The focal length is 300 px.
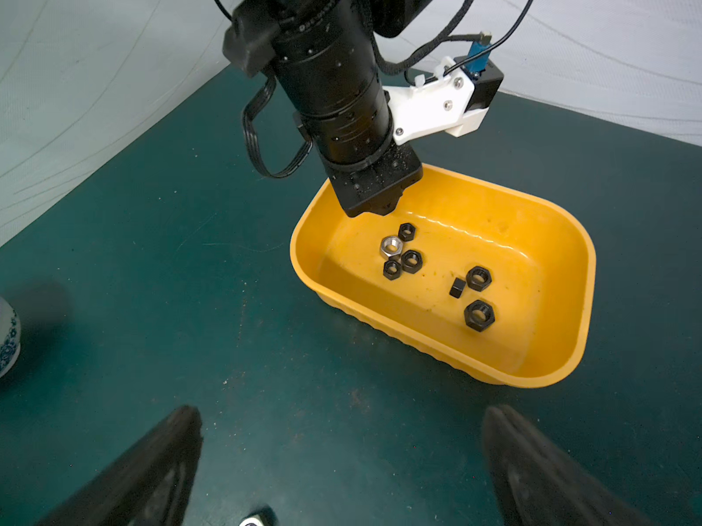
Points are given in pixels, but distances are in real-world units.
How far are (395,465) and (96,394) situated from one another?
11.56 inches

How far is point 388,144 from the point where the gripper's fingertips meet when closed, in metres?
0.18

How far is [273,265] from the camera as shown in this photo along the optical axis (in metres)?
0.34

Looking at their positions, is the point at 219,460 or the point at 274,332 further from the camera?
the point at 274,332

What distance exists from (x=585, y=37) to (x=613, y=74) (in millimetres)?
59

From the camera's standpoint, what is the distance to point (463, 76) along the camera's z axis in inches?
8.60

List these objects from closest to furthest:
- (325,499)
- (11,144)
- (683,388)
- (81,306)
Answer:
(325,499), (683,388), (81,306), (11,144)

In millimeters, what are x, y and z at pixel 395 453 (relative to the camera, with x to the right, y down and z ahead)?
(36, 148, 251)

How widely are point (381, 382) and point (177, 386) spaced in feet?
0.65

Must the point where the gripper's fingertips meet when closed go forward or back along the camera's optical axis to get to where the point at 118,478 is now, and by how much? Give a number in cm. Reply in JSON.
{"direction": "back", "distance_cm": 3.5}

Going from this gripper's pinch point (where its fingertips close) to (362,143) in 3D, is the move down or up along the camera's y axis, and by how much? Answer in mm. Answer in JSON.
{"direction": "up", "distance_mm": 125}

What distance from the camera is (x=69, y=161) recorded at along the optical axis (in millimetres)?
421

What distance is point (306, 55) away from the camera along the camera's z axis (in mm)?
149

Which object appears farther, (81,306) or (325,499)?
(81,306)

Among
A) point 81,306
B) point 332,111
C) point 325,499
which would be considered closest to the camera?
point 332,111

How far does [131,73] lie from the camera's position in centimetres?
44.2

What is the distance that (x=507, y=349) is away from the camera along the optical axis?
11.21 inches

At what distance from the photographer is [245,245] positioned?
1.185 ft

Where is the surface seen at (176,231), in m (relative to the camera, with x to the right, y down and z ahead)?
(-0.231, -0.039, 0.377)

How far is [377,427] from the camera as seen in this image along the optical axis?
26.1 cm

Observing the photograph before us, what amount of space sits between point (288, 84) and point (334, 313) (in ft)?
0.68

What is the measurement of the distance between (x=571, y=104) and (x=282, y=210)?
438mm

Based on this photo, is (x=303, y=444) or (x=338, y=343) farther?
(x=338, y=343)

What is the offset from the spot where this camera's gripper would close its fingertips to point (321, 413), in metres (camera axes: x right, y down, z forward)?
(-0.023, 0.077, 0.172)

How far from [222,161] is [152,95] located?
0.618 ft

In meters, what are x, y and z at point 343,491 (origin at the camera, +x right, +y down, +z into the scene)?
(-0.006, 0.171, 0.240)

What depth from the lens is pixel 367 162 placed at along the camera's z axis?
0.22m
